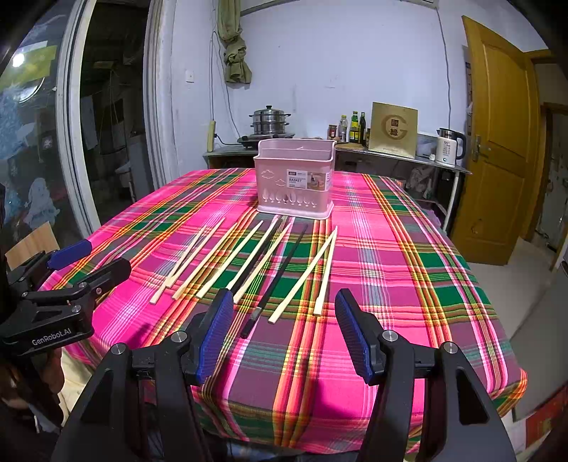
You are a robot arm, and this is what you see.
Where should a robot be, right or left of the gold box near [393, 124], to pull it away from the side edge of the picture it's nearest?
Left.
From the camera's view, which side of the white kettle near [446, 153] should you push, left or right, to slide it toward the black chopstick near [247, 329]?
Right.
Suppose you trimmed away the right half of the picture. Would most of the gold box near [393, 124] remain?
No.
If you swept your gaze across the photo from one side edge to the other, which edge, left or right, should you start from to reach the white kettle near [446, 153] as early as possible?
Right.
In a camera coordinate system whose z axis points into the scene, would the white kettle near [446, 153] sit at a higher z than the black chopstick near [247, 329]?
Yes.
